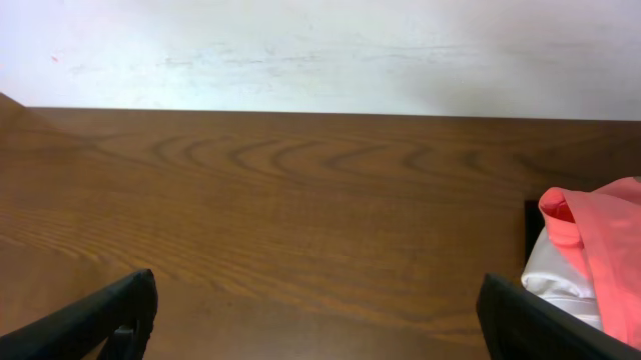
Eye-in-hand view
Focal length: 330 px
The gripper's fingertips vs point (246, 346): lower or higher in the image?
higher
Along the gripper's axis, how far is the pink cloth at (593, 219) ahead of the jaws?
19.6cm
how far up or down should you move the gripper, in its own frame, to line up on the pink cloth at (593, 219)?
down by 9.4cm
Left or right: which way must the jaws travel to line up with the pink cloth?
right
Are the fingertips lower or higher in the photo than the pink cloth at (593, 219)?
lower
